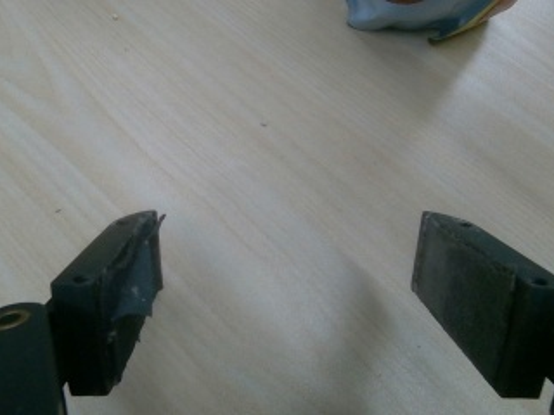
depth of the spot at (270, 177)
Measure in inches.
roughly 5.2 in
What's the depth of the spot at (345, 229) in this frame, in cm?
roughly 12.9 cm
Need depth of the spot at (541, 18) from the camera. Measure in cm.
roughly 19.5 cm
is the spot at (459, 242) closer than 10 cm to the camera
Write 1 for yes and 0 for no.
1
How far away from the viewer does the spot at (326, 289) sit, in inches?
roughly 4.7 in
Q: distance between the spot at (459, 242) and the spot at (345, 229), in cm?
roughly 4.9 cm
